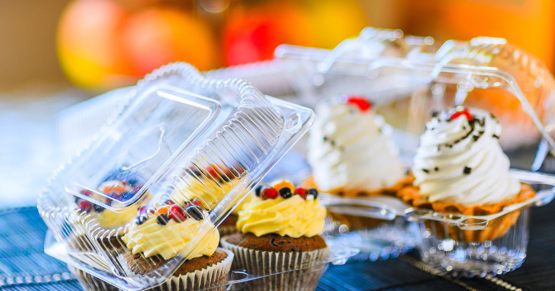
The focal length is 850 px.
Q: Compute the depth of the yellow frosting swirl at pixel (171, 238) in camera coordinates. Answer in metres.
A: Around 0.459m
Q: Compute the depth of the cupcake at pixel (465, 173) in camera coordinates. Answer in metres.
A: Around 0.524m
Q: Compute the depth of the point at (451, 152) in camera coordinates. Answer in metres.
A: Around 0.531m
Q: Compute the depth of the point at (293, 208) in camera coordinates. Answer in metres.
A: Around 0.507m
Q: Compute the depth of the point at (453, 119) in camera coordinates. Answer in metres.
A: Around 0.537m
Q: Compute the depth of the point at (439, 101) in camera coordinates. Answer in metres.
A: Around 0.654m
